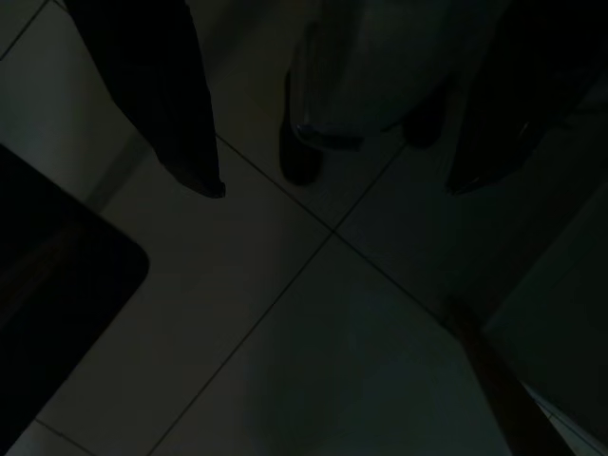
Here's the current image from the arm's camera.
<question>What's the depth to the spot at pixel x=58, y=392 in cm? Answer in a sentence.</question>
<answer>The camera is separated from the spot at pixel x=58, y=392 by 66.9 centimeters.</answer>
<question>170 centimeters — is the spot at pixel x=377, y=330 closer than that to the camera? Yes or no?</question>
<answer>Yes.</answer>
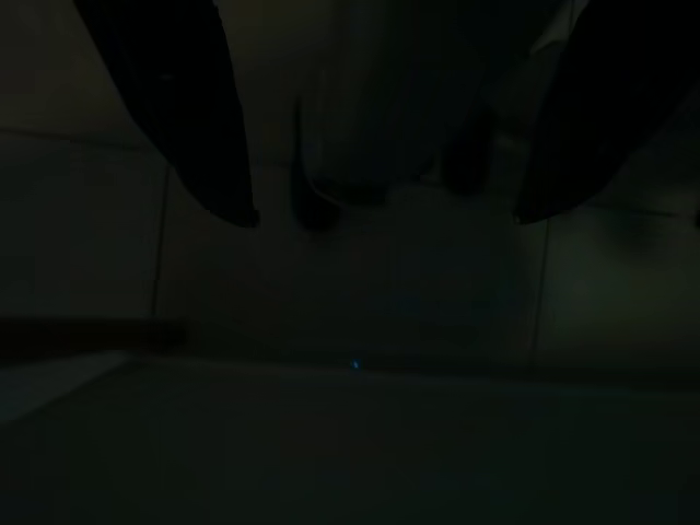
<question>What's the depth to the spot at pixel x=432, y=189 in cm? Answer in a sentence.</question>
<answer>The camera is separated from the spot at pixel x=432, y=189 by 63.1 centimeters.</answer>
<question>30 centimeters — is the spot at pixel x=152, y=231 closer than that to the camera? Yes or no?</question>
<answer>No.</answer>
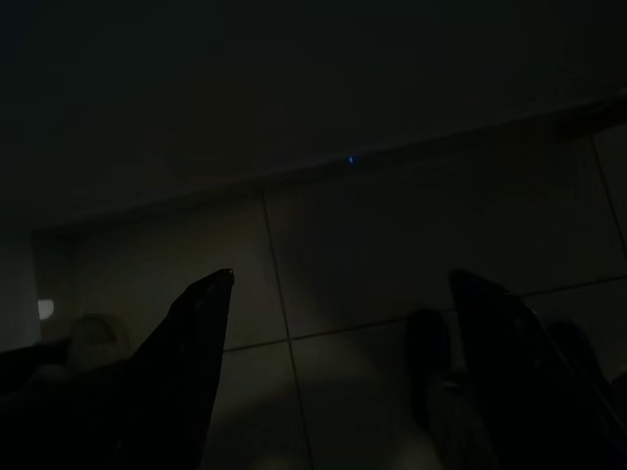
<question>What's the depth to the spot at pixel x=31, y=283 in cm? Answer in a sentence.</question>
<answer>The camera is separated from the spot at pixel x=31, y=283 by 63.7 centimeters.</answer>
<question>160 centimeters — is the spot at pixel x=275, y=201 closer than that to the camera? Yes or no?</question>
<answer>Yes.</answer>
